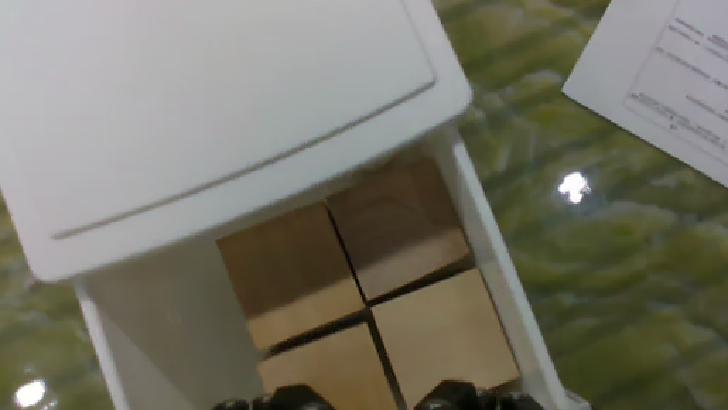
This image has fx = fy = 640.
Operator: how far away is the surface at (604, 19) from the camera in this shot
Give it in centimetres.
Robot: roughly 44.1 centimetres
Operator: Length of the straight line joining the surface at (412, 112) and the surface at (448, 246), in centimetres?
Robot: roughly 6.5 centimetres
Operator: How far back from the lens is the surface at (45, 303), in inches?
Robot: roughly 16.4 inches
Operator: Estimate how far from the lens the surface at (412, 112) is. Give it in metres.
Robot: roughly 0.239 metres
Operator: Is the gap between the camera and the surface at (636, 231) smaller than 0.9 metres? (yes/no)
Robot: yes
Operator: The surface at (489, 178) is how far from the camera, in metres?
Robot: roughly 0.427 metres
